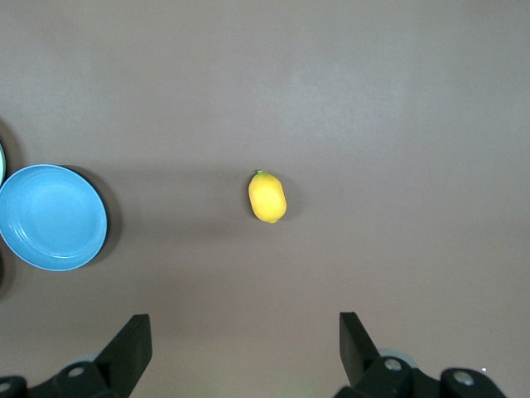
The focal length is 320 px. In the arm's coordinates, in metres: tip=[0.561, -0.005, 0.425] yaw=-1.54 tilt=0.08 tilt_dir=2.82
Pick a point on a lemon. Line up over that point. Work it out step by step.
Lemon: pixel (267, 197)
Where the gripper would land: (264, 193)
Offset right in the image ≈ 0.006 m
Offset up in the image ≈ -0.006 m
Image right, in the arm's axes = (cos(yaw), sin(yaw)) = (cos(-1.54), sin(-1.54)) = (0.031, -1.000)
Image up, in the arm's axes = (-sin(yaw), cos(yaw)) = (1.000, 0.031)
Move = offset right × image right + offset up × image up = 0.006 × (0.031, -1.000) + (-0.006) × (1.000, 0.031) = (-0.006, -0.006) m
New position = tip + move = (0.561, -0.005) + (-0.006, -0.006) = (0.555, -0.011) m
Length of the move = √((-0.006)² + (-0.006)²) = 0.008 m
Already lined up (within 0.02 m)? 0.008 < 0.02, so yes
